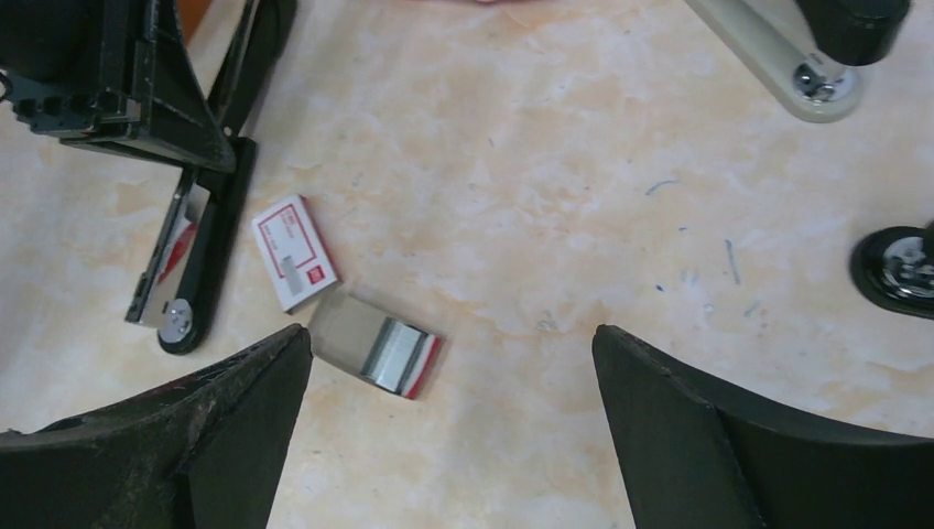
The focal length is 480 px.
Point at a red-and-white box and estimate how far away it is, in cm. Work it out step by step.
Pixel: (296, 259)
Edge pixels: (266, 264), (321, 239)
Span in the image = sqrt((321 - 266)**2 + (264 - 239)**2) = 60 px
Physical span ~ 3.9 cm
Distance from the camera = focal length * physical span / span in the image = 480 * 3.9 / 60 = 31.2 cm
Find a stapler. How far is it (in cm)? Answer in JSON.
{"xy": [808, 43], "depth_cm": 23.3}
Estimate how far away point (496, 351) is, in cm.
26.1
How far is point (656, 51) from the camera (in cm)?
29.0
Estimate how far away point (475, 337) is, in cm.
26.6
